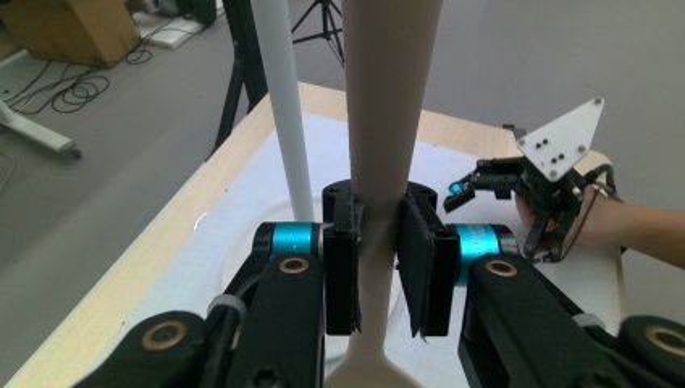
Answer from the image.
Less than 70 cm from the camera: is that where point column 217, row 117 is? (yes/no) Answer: No
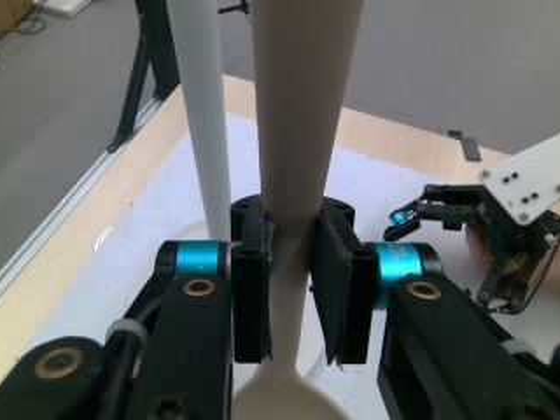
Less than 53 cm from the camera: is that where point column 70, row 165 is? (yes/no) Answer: No
